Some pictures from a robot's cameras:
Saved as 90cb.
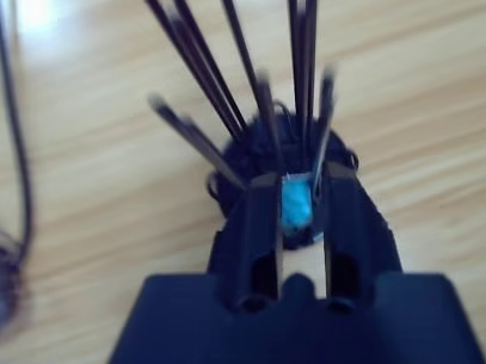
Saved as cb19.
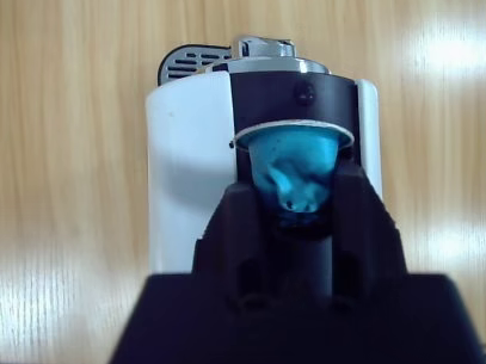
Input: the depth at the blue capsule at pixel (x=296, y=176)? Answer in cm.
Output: 10.3
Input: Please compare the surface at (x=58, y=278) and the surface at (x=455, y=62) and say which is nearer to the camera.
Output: surface at (x=58, y=278)
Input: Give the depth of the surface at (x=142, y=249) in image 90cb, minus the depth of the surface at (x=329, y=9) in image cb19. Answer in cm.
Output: -6.9
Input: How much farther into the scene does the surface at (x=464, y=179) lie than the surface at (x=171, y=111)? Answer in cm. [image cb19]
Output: 28.0
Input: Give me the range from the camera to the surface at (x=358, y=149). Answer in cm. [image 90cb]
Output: 27.9
